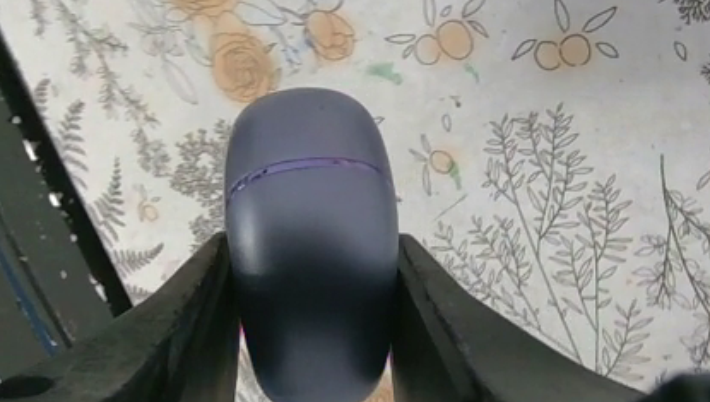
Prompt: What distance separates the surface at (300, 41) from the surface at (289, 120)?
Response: 149 mm

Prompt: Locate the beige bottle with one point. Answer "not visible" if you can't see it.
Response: not visible

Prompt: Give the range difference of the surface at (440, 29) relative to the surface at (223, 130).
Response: -53 mm

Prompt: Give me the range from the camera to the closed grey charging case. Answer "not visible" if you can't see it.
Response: 107 mm

